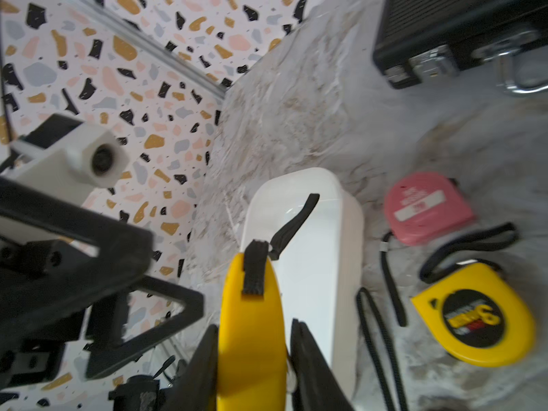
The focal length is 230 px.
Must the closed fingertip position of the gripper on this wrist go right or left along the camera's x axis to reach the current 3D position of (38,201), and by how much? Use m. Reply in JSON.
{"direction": "left", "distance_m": 0.070}

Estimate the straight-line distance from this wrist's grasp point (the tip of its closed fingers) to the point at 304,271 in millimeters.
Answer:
231

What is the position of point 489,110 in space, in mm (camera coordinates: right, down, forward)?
(189, -78, 217)

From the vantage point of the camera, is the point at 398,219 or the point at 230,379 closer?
the point at 230,379

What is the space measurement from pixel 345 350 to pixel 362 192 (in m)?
0.162

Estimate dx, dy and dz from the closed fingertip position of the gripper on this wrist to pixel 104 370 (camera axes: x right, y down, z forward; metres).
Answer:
(-0.096, 0.043, 0.037)

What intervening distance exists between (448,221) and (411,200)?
0.109 ft

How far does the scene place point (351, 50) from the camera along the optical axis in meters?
0.368

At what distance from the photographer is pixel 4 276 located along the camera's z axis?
0.333ft

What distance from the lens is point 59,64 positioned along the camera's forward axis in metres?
0.543

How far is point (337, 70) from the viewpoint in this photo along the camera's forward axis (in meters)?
0.379

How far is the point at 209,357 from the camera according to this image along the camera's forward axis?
71mm

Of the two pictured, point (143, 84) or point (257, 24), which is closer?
point (257, 24)

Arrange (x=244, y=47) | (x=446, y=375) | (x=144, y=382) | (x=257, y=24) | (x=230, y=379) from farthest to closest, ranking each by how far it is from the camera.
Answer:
(x=244, y=47) > (x=257, y=24) > (x=144, y=382) > (x=446, y=375) > (x=230, y=379)

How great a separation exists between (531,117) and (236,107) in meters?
0.596

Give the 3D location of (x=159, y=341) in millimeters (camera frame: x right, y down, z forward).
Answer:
(-74, 81, 143)

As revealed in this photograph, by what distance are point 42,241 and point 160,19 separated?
704mm

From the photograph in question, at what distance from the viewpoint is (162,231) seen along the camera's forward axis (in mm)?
697

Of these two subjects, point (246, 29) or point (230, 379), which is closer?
point (230, 379)

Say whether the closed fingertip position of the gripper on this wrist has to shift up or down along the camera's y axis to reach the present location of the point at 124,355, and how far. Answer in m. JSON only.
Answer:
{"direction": "down", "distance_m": 0.036}

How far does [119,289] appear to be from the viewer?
6.8 cm

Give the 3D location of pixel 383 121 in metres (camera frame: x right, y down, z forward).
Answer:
(0.133, -0.096, 0.293)

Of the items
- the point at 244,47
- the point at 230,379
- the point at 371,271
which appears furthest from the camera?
the point at 244,47

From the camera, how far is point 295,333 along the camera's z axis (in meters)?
0.091

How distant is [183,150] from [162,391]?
0.596 m

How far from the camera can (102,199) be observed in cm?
60.0

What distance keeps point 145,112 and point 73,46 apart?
0.695ft
